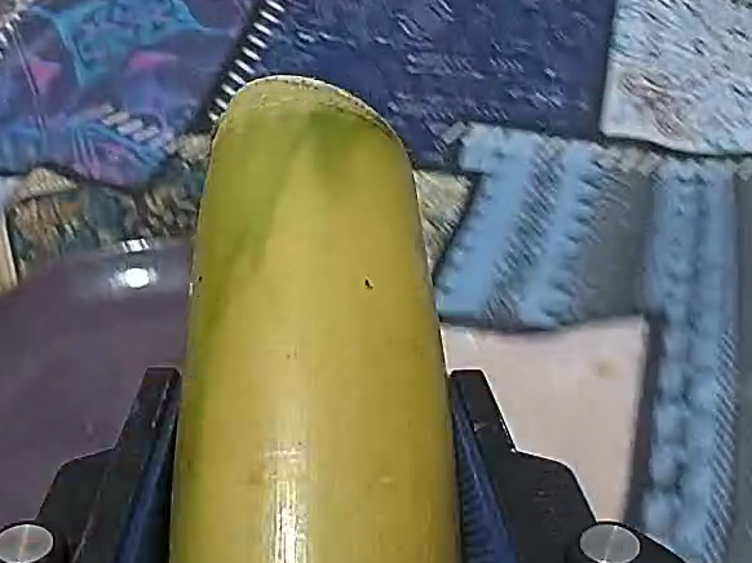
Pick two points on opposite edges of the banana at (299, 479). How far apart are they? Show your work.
True size ≈ 3.5 cm
Endpoints: (174, 476), (457, 483)
Size in pixels = √((457 - 174)² + (483 - 476)²) = 283 px
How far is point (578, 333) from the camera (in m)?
0.277
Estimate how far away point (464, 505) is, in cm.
9.4
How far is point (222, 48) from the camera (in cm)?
47.8
